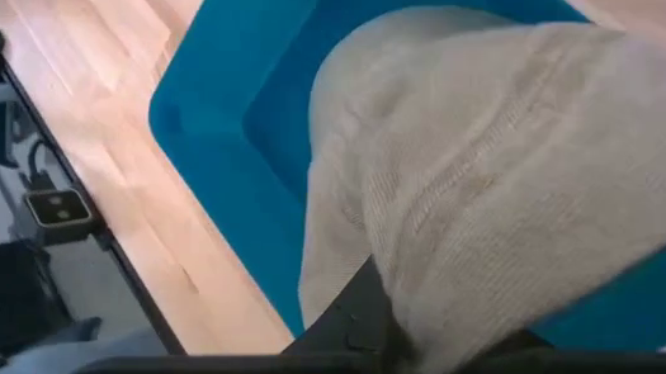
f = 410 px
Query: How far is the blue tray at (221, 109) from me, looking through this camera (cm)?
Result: 29.2cm
